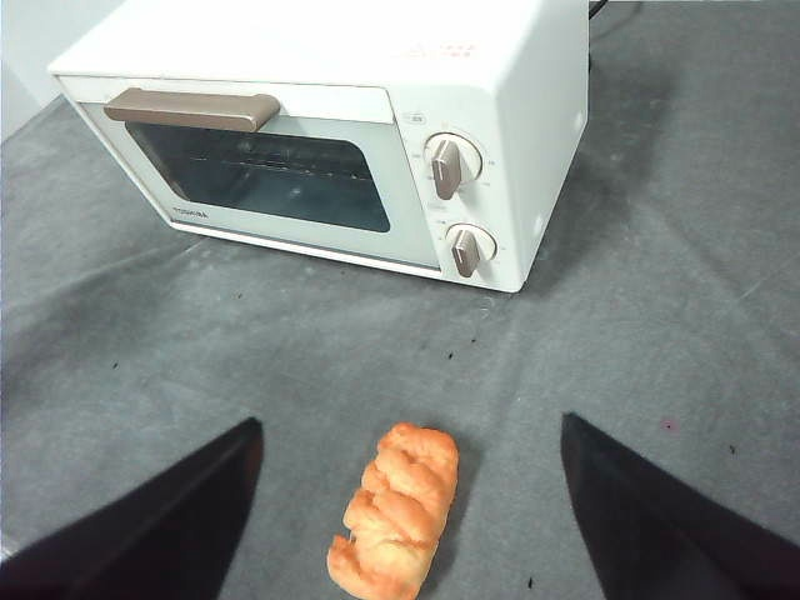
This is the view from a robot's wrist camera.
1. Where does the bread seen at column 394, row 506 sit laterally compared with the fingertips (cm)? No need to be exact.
left by 1
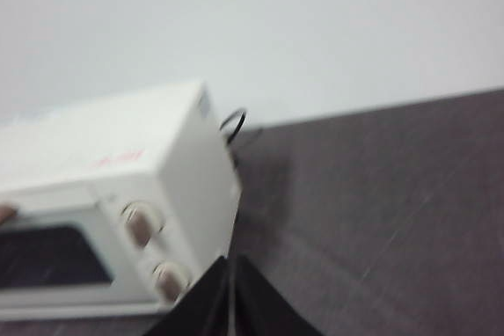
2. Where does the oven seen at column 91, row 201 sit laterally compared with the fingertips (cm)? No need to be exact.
left by 12
